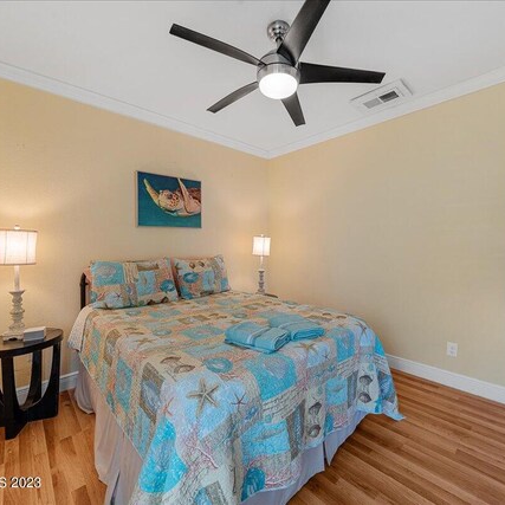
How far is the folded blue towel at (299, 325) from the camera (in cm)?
177.1
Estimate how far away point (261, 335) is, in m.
1.57
